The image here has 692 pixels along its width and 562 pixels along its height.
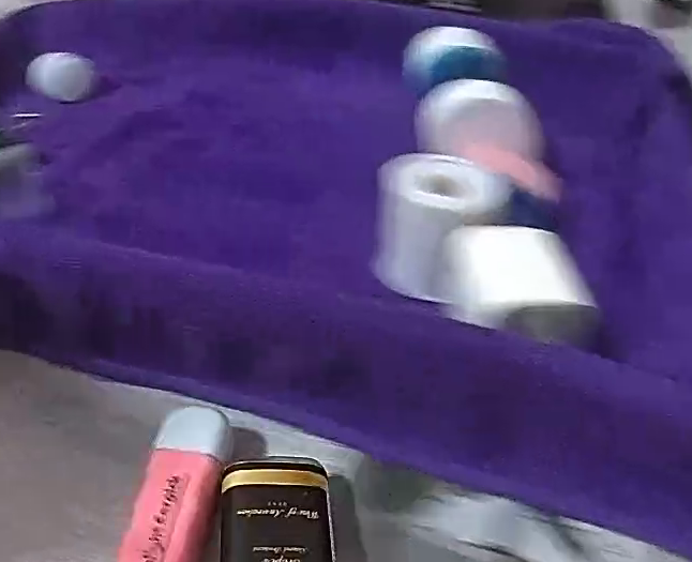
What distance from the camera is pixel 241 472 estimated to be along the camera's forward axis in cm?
13.0

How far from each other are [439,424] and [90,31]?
294 millimetres

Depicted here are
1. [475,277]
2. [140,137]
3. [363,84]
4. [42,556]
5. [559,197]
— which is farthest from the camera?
[363,84]

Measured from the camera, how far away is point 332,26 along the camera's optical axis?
0.966 ft

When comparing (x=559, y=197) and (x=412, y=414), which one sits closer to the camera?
(x=412, y=414)

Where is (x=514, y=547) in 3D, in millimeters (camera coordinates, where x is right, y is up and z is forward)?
(37, -55, 130)

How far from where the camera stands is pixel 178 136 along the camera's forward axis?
0.834 feet

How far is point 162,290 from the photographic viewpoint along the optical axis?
13.9cm

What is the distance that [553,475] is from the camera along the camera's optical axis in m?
0.130

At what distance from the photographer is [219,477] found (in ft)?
0.441

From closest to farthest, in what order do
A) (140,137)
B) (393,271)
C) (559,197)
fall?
(393,271)
(559,197)
(140,137)

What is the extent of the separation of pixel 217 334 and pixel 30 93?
0.769 ft

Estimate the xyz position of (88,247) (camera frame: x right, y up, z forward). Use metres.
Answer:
(-0.059, 0.009, 0.145)

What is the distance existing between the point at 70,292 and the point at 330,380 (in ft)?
0.216

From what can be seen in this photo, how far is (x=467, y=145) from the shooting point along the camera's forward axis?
214mm

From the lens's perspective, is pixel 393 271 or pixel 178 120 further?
pixel 178 120

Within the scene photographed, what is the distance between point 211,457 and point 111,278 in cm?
4.6

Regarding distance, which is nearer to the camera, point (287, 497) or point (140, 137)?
point (287, 497)

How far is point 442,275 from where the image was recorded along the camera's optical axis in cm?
17.3

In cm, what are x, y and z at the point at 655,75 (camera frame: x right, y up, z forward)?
(12.6, 9.0, 24.3)

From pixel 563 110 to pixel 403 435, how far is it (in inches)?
7.34

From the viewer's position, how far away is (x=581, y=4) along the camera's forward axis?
0.381m

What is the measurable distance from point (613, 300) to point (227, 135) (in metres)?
0.154
